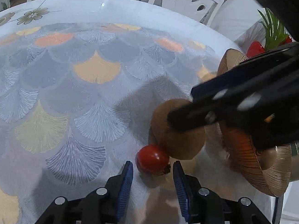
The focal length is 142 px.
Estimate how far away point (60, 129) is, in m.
0.110
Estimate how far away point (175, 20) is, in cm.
31.5
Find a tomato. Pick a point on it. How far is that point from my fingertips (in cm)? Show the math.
Where the fingertips would meet: at (152, 167), depth ≈ 13.1 cm
Tomato: at (151, 159), depth ≈ 11.8 cm
Ahead = object depth − fingertip depth = 11.8 − 13.1 = -1.3 cm
Right of the fingertips ≈ -0.1 cm
Down from the fingertips ≈ -1.0 cm
Straight-line distance = √(ahead² + right² + down²) = √((-1.3)² + (-0.1)² + (-1.0)²) = 1.6 cm
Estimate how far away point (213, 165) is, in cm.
17.5
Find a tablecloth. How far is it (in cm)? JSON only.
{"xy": [60, 98], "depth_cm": 11.7}
